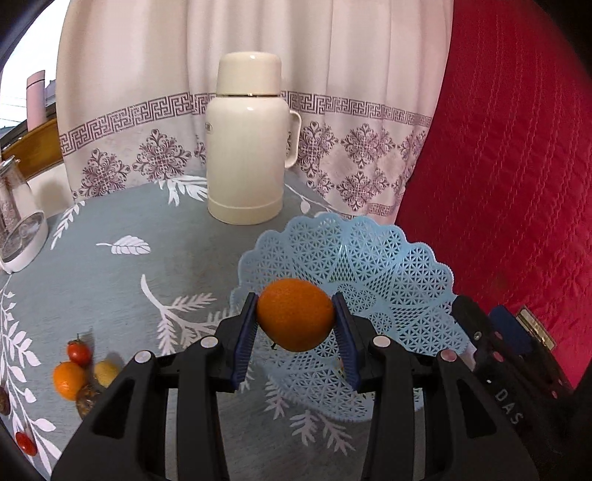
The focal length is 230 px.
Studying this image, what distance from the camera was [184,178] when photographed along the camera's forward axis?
16.26 inches

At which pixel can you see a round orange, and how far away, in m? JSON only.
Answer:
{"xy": [295, 318], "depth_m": 0.097}

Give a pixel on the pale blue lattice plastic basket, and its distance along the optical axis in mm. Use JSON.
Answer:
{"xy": [388, 266], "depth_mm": 251}

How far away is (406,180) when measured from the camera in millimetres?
961

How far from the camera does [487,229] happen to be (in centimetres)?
64.2

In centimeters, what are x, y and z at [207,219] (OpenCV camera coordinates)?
(-13.3, -3.5, 33.3)

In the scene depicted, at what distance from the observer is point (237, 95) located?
0.779 ft

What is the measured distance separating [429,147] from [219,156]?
95.7 centimetres

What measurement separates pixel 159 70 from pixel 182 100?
3.78 inches

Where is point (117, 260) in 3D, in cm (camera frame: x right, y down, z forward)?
(-23.5, 2.4, 23.6)

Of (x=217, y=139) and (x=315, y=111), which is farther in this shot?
(x=315, y=111)

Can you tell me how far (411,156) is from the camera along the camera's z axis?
85.0cm

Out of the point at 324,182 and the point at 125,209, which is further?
the point at 324,182

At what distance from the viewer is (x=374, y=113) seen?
58.5 centimetres

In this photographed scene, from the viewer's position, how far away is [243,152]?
27.4 centimetres

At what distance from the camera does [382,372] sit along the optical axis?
0.06 metres

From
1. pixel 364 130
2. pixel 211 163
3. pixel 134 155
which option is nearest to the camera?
pixel 211 163

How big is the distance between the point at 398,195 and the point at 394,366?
986 mm

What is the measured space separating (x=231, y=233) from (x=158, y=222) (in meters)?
0.12
